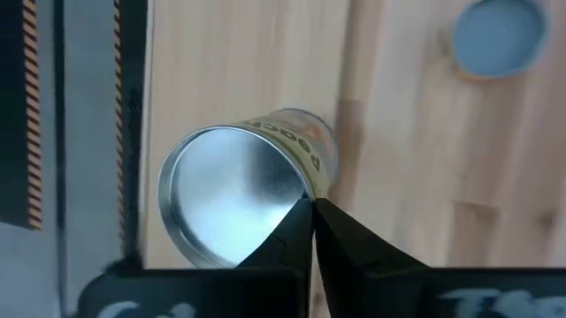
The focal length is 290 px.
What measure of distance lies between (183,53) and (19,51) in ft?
6.725

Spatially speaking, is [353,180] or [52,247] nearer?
[353,180]

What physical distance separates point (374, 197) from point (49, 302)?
2307 mm

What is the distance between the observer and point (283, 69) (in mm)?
257

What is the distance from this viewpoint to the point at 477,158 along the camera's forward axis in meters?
0.261

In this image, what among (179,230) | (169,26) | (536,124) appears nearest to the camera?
(179,230)

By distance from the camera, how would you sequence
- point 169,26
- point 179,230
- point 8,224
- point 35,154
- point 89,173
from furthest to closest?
1. point 8,224
2. point 35,154
3. point 89,173
4. point 169,26
5. point 179,230

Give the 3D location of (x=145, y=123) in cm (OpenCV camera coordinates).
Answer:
(-15.1, -4.2, 30.7)

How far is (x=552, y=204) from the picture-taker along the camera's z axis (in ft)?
0.813

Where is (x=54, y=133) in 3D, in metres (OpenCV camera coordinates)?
(-1.321, -0.163, 1.619)

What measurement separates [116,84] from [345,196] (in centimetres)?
154.1

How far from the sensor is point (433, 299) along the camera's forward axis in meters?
0.036

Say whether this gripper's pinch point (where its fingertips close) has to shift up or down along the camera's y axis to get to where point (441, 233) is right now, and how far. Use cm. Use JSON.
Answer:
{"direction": "down", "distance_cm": 5.0}

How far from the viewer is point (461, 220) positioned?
27.0 cm

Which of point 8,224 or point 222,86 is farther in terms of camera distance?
point 8,224

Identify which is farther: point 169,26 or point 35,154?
point 35,154

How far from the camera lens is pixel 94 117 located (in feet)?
4.978

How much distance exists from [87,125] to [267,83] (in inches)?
65.38

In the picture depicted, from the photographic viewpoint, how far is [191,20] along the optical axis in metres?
0.278

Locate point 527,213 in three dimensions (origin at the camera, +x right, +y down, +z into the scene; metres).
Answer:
(0.217, 0.046, 0.254)

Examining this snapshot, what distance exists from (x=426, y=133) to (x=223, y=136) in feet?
0.715

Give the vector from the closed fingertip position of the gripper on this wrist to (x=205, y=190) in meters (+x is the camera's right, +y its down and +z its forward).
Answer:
(-0.047, -0.006, 0.023)

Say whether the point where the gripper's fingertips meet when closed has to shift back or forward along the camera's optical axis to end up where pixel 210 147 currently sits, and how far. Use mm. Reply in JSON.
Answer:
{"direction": "forward", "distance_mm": 19}

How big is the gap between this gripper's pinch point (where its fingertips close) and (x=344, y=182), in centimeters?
19.5

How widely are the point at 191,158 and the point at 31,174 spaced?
216.3 cm

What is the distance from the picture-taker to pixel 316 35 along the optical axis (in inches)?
9.69

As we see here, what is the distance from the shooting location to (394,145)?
281 mm
